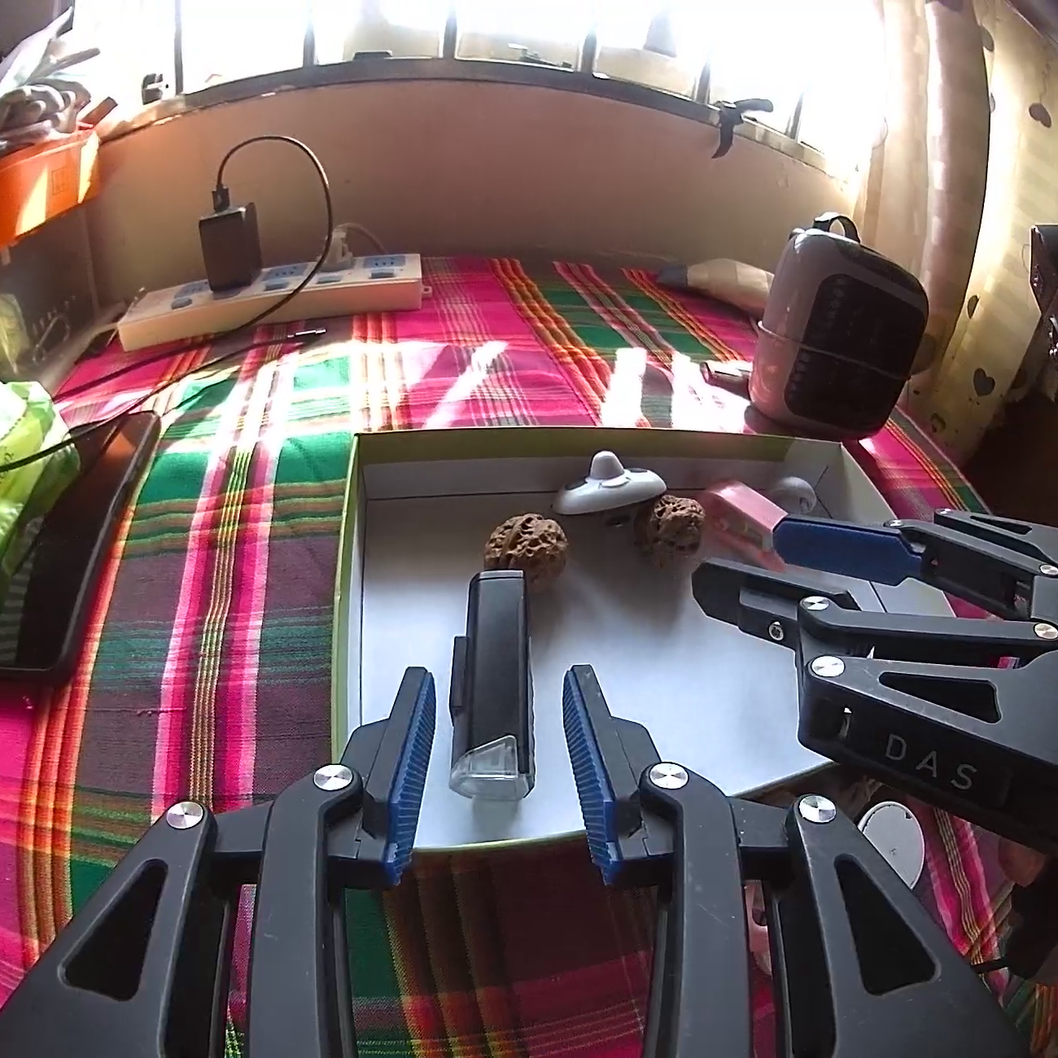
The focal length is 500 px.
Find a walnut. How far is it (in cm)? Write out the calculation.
Position in the image: (531, 545)
Opposite edges: (493, 532), (564, 566)
Size in the image = √((564 − 493)² + (566 − 532)²) = 79 px
True size ≈ 2.7 cm
Depth = focal length × true size / size in the image = 500 × 2.7 / 79 = 17.1 cm
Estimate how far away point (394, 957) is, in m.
0.10
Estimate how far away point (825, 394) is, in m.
0.25
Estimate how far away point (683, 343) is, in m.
0.35
